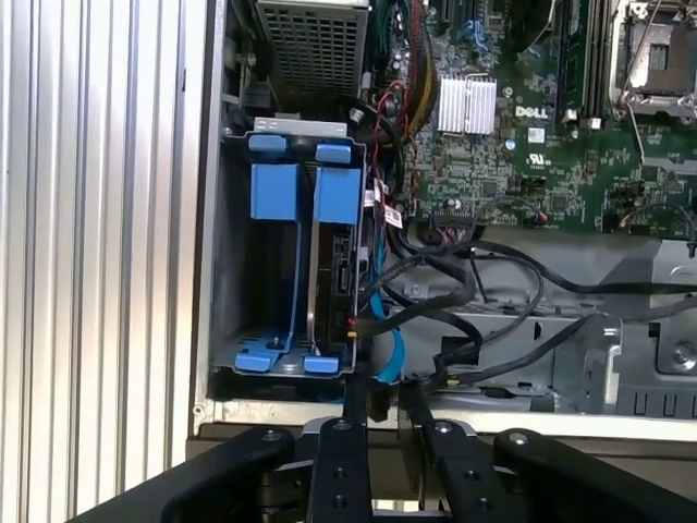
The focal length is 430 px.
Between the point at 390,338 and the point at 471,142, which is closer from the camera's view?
the point at 390,338

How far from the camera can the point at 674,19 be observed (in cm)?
34.4

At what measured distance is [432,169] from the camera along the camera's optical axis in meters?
0.343

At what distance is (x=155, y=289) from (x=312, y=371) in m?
0.205

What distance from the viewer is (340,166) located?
0.208 metres

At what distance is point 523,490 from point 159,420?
331 mm

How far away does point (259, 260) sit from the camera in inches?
12.27

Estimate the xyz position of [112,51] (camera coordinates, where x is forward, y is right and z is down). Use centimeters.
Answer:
(34.5, -19.0, -17.4)

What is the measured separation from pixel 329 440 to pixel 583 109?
0.338 m

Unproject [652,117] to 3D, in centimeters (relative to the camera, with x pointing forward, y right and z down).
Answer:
(34.8, 24.9, -12.3)

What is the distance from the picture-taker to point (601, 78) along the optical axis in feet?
1.097

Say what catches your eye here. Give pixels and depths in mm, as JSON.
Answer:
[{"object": "disk", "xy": [335, 272], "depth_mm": 214}]

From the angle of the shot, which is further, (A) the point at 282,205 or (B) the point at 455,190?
(B) the point at 455,190

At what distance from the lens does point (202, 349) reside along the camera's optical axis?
0.195m

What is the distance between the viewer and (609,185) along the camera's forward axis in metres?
0.351

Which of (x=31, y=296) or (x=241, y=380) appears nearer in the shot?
(x=241, y=380)

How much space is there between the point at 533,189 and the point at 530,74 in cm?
9.1

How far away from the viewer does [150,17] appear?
347 mm
